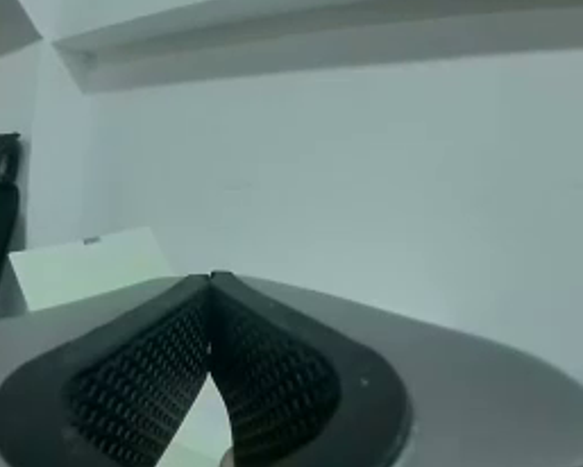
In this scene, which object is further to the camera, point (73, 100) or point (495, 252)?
point (73, 100)

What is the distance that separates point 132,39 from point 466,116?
914 millimetres

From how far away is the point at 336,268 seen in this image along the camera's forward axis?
0.816 m

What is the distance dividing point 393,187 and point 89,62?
1023 mm

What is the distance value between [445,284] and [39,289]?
2.430 feet

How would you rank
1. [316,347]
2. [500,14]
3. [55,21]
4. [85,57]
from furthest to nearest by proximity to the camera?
[85,57] > [55,21] > [500,14] > [316,347]

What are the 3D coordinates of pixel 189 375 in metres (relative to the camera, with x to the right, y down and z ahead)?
(-0.030, 0.046, 0.110)

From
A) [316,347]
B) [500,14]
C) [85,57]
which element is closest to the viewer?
[316,347]

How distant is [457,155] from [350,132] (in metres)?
0.230

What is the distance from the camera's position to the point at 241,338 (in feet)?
0.338

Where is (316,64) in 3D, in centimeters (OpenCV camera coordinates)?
(7.1, -38.3, 74.1)

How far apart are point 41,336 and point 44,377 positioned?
1.7 centimetres

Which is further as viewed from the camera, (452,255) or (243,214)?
(243,214)

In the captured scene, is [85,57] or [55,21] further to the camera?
[85,57]

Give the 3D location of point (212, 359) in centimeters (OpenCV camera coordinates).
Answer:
(-2.5, 4.3, 11.7)

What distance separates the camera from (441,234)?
74.3cm

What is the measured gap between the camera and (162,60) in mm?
847

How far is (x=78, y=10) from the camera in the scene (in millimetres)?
722

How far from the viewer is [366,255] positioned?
0.793 meters

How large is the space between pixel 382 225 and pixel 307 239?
0.169 meters

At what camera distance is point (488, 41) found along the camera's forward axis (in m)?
0.637

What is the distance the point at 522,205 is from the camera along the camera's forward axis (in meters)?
0.689

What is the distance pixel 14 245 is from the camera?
891 mm
